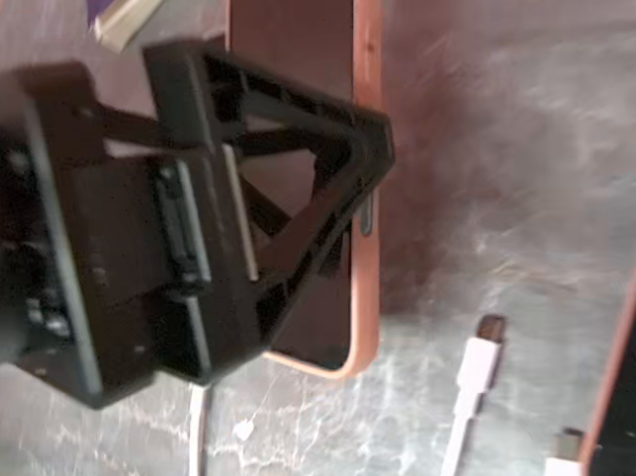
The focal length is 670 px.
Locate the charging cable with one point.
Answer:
(469, 401)

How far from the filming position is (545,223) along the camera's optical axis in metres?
0.224

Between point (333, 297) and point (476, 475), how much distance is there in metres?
0.075

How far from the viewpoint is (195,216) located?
0.141 meters

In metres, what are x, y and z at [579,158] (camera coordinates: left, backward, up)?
(-0.091, -0.223, 0.026)

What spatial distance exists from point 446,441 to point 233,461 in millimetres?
97

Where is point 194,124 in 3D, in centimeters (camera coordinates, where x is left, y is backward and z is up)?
(2.5, -14.3, 2.3)

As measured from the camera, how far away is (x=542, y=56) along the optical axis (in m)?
0.240

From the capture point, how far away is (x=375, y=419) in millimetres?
247

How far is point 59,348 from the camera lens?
0.154 meters

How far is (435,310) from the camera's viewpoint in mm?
242

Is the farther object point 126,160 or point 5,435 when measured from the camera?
point 5,435

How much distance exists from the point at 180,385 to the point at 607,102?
0.701ft

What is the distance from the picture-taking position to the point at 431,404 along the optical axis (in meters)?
0.235

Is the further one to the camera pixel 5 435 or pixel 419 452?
pixel 5 435

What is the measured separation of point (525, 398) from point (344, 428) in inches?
2.81

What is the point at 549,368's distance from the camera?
213 mm

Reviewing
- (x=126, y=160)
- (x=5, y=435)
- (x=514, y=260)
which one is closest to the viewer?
(x=126, y=160)
